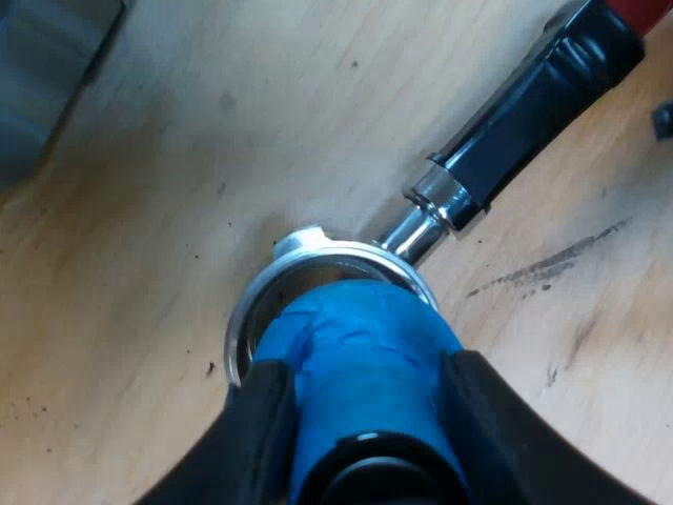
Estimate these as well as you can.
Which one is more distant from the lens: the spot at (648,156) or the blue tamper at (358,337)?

spot at (648,156)

